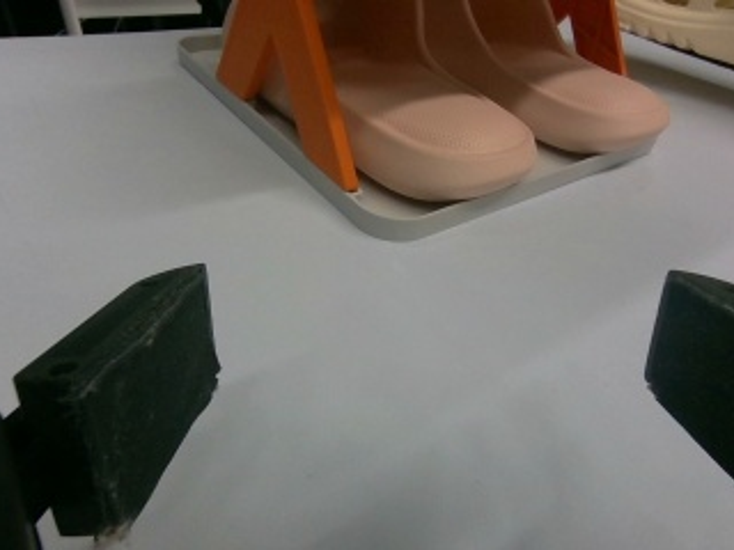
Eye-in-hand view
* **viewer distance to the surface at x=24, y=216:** 8.1 inches
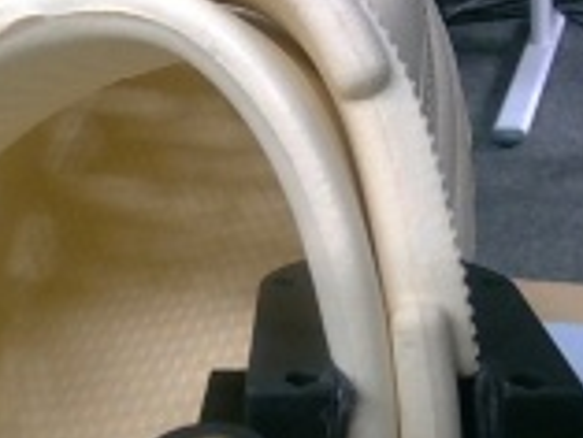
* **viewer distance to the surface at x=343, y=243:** 3.3 inches
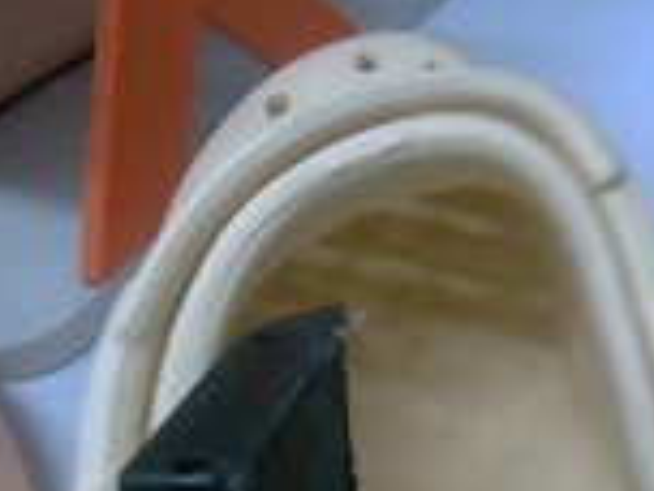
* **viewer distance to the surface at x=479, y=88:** 5.4 inches
